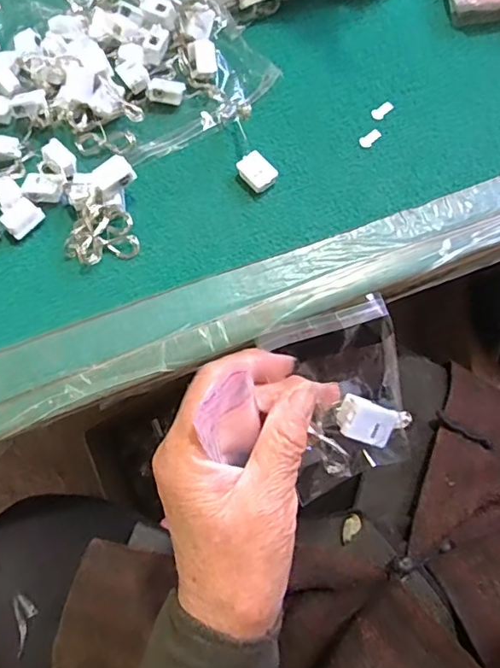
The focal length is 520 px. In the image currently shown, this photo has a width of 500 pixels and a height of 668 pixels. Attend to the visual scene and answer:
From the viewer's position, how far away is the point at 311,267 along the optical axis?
370mm

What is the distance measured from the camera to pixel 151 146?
15.42 inches

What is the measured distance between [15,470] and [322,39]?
82.3 cm

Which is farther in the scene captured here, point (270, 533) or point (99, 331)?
point (99, 331)

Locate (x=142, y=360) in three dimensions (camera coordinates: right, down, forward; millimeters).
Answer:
(-75, 16, 359)

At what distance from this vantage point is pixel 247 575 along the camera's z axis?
227mm

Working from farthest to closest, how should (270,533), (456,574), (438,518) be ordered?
(438,518) > (456,574) > (270,533)

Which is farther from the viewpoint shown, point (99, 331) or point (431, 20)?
point (431, 20)

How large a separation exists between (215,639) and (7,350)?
23.1 centimetres

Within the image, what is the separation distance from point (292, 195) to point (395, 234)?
8.0 cm

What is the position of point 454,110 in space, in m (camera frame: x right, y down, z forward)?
(0.160, -0.177, 0.400)

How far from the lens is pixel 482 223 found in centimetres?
37.9

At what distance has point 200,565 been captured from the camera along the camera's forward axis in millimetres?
232

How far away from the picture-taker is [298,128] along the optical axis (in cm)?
39.6

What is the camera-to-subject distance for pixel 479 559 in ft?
0.901

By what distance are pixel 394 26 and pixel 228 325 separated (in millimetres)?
292

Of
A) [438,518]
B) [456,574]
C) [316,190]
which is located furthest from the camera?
[316,190]

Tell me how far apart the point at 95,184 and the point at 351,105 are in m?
0.211

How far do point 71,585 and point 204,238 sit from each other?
30.3 centimetres

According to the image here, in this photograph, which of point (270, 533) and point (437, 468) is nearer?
point (270, 533)

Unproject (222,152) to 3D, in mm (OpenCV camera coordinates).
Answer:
(-22, -143, 393)

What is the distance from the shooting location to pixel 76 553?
18.31 inches

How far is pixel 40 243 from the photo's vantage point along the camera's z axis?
1.239 feet
